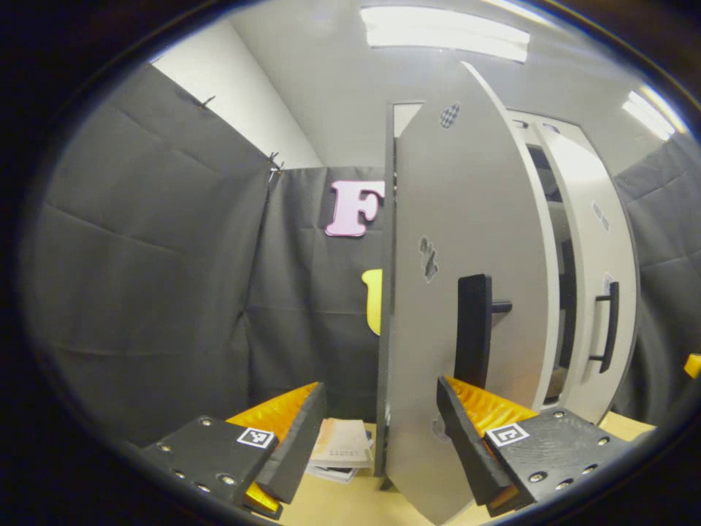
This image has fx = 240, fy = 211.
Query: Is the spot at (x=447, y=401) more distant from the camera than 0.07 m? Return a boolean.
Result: true
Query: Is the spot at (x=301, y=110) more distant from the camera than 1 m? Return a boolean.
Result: true
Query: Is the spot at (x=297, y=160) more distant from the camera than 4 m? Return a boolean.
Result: false
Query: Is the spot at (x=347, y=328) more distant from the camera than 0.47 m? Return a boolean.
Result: true
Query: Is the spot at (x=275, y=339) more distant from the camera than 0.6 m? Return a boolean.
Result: true
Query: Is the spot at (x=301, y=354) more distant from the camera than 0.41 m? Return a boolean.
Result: true
